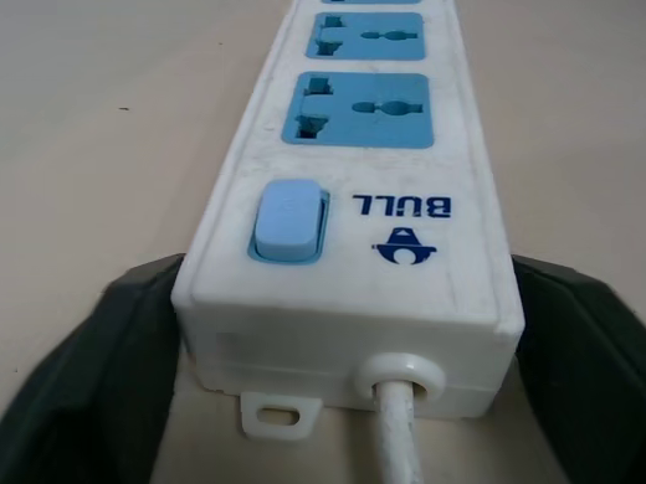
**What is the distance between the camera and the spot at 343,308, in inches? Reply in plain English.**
The spot at 343,308 has a depth from the camera of 3.0 in.

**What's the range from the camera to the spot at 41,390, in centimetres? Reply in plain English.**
The spot at 41,390 has a depth from the camera of 5.9 cm.

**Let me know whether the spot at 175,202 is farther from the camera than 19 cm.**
No.

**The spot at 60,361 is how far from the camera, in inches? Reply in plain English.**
Along the camera's viewing axis, the spot at 60,361 is 2.4 in out.

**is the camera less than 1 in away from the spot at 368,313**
No.

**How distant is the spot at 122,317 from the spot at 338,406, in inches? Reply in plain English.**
The estimated distance from the spot at 122,317 to the spot at 338,406 is 1.9 in.

